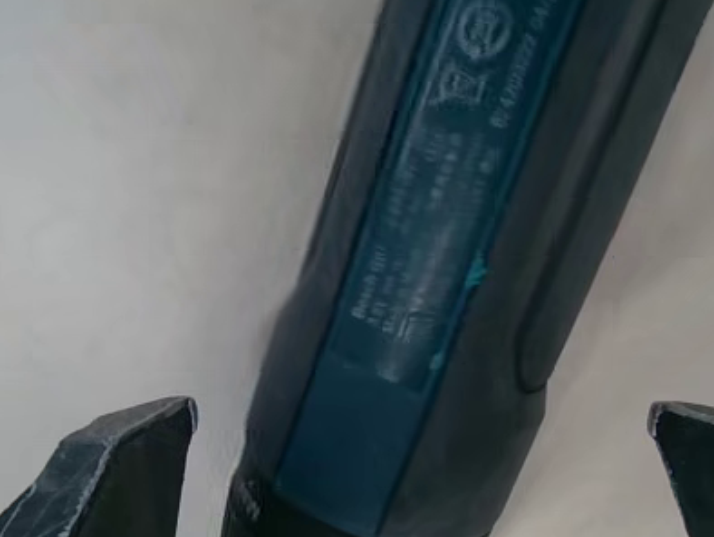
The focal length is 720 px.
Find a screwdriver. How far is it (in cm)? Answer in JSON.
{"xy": [472, 254], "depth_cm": 8.0}
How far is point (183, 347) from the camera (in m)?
0.128
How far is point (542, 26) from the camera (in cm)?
7.3
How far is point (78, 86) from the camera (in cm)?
11.4
